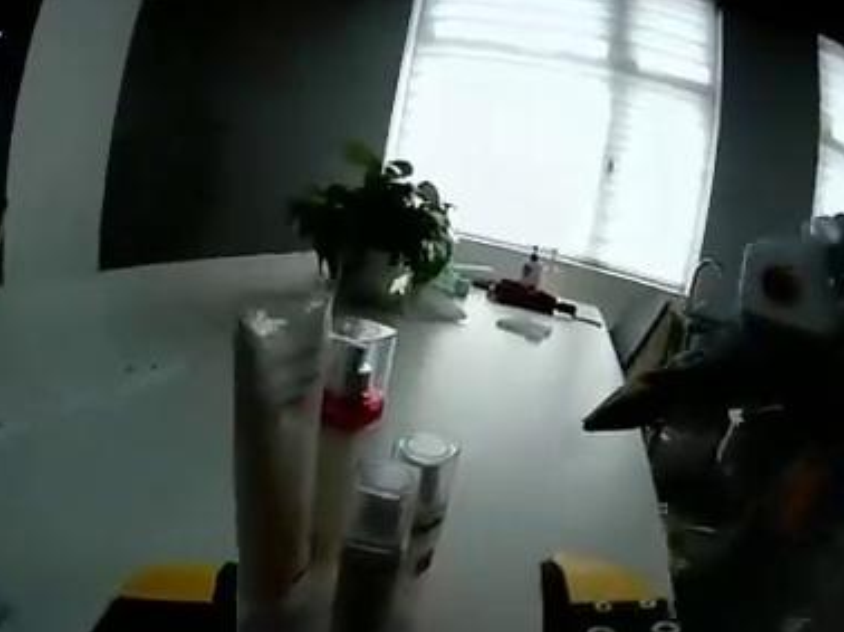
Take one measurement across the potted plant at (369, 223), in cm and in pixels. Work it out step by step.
Real size ~ 32.5 cm
Edges: (330, 185), (429, 280)
Size in pixels = sqrt((429 - 330)**2 + (280 - 185)**2) = 137 px
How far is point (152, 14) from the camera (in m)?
2.335
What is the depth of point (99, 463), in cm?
33.3
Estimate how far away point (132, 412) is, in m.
0.425
